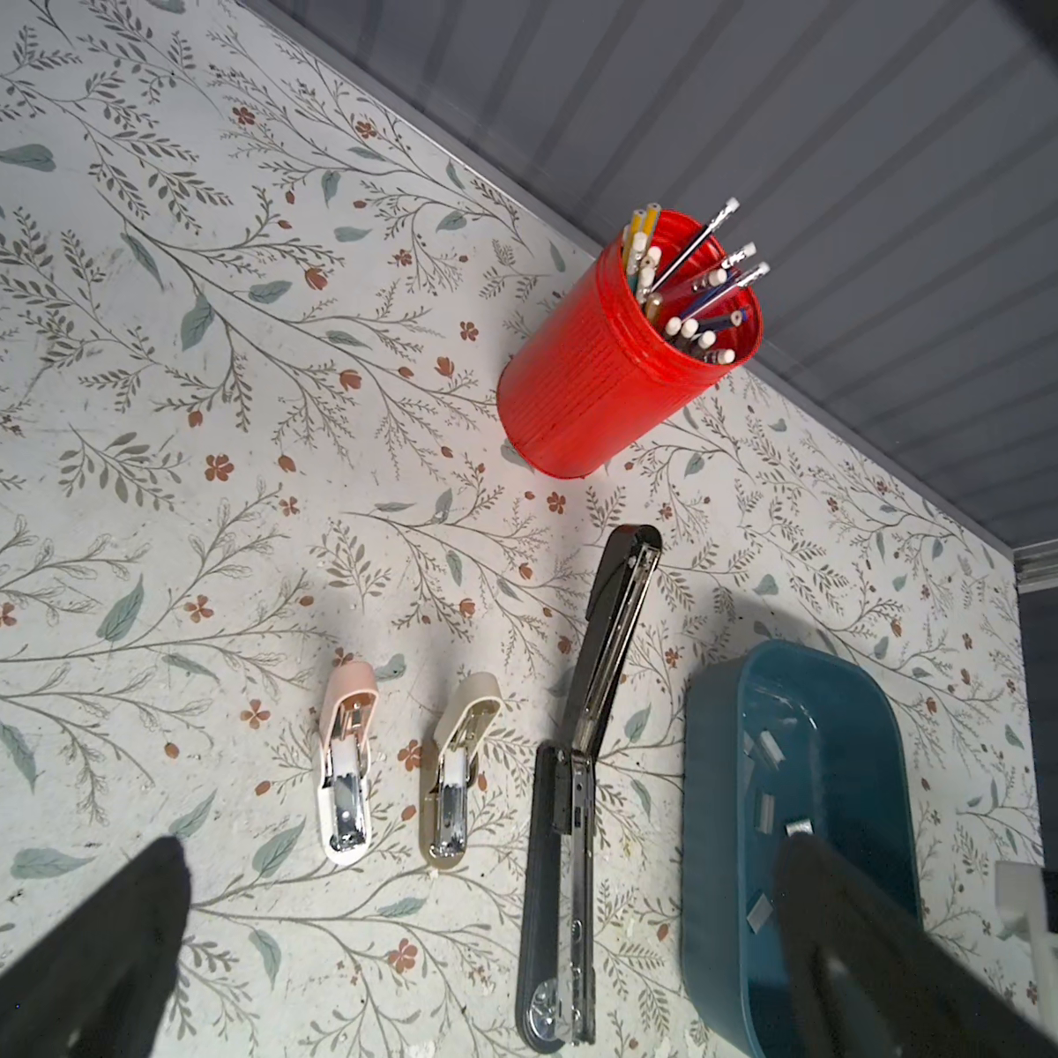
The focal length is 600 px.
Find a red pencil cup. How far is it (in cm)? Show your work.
Location: (594, 380)
Edges: (574, 287), (668, 417)
Apparent size = sqrt((668 - 574)^2 + (417 - 287)^2) = 160 px
Real size ≈ 9.5 cm
Distance from the camera = focal length * real size / apparent size = 600 * 9.5 / 160 = 35.6 cm
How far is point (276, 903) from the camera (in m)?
0.306
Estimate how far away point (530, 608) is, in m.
0.418
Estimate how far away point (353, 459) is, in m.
0.392
